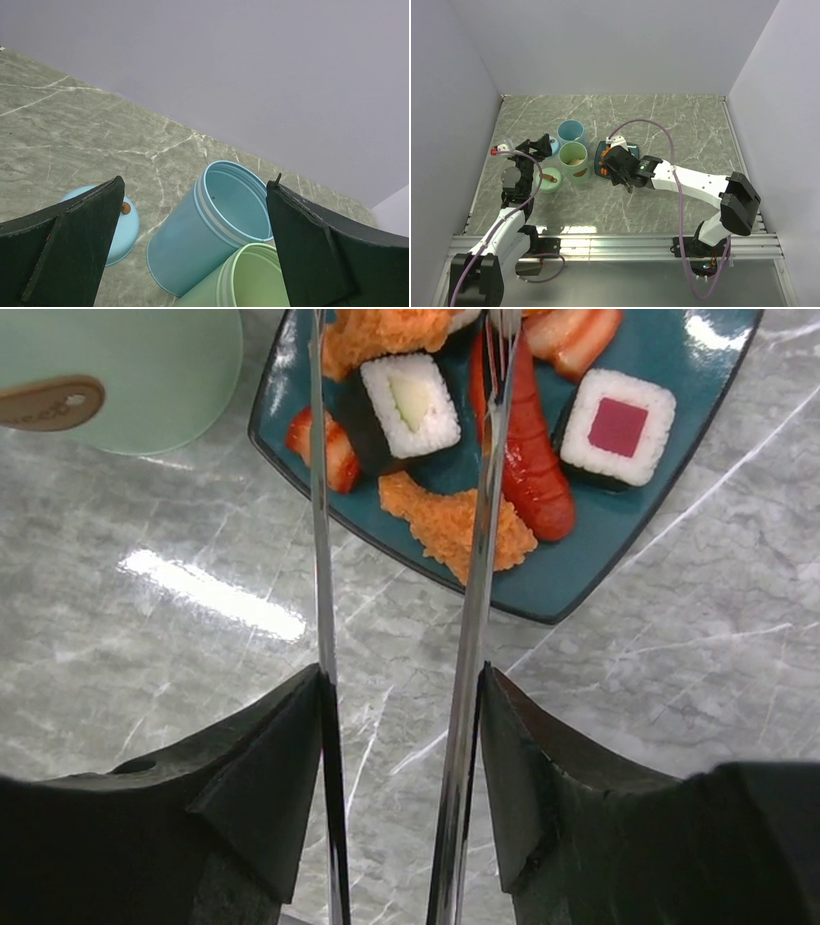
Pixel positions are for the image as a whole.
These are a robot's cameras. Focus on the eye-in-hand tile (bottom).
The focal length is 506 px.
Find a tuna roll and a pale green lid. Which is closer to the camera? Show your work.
Tuna roll: at (619, 428), depth ≈ 21.0 cm
Pale green lid: at (116, 374), depth ≈ 16.4 cm
Comparison: 16.4 < 21.0
Closer to the camera: pale green lid
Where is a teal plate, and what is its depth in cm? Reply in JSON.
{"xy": [613, 525], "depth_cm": 23.5}
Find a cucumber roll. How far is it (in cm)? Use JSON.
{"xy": [410, 405], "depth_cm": 20.0}
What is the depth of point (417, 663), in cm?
26.3
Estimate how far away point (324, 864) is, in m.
0.280
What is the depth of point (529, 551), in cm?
21.9
